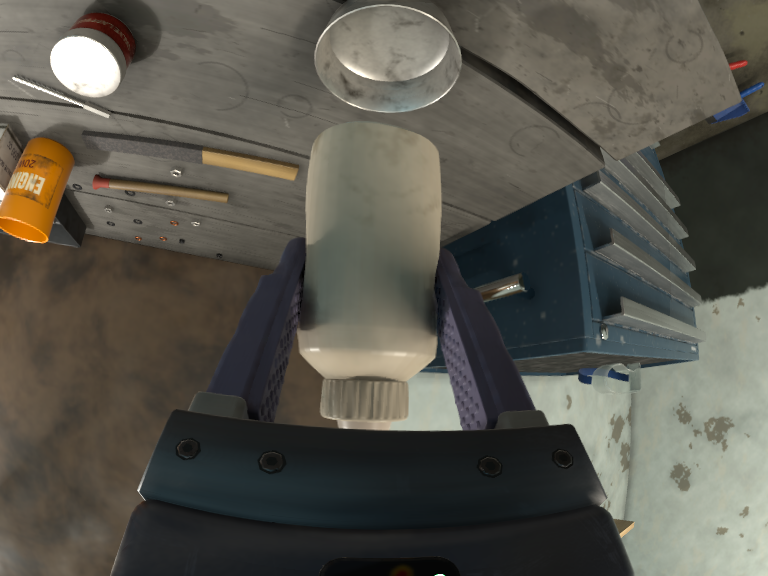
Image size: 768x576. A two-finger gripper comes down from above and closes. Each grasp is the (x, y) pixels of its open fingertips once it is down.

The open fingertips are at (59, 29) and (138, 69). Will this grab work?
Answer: Yes

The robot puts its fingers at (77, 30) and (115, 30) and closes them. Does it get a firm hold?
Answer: No

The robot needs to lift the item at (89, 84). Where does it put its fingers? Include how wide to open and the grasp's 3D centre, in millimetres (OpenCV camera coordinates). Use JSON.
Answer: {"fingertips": [[58, 20], [139, 74]], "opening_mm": 85, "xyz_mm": [-206, -174, 165]}

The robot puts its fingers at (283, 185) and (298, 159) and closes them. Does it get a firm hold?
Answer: No

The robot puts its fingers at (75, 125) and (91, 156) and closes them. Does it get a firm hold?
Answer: No

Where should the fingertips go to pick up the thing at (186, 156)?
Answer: [[186, 134], [186, 164]]

